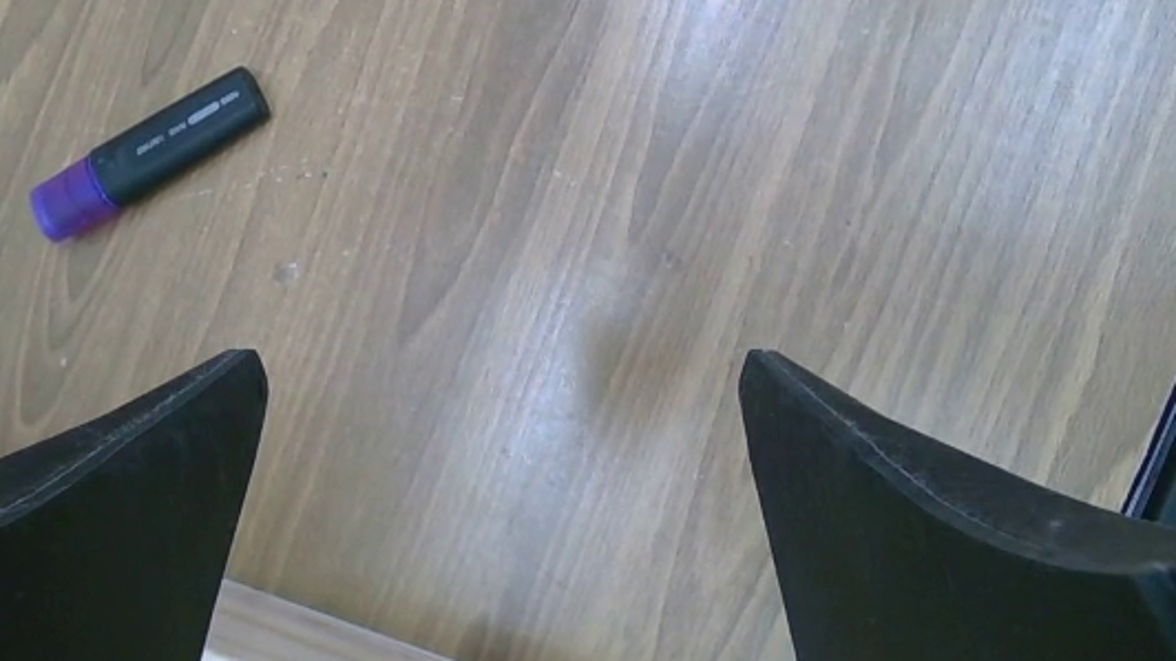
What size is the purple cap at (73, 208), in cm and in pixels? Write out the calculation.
Real size ≈ 2.6 cm
Edges: (53, 176), (86, 230)
Apparent size = √((86 - 53)² + (230 - 176)²) = 63 px
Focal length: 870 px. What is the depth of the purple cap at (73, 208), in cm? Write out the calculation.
Depth = focal length · real size / apparent size = 870 · 2.6 / 63 = 35.9 cm
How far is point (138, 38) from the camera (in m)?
0.365
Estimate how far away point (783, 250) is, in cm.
30.3
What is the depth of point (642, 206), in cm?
31.5
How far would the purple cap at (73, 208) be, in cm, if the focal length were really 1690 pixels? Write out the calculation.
Depth = focal length · real size / apparent size = 1690 · 2.6 / 63 = 69.7 cm
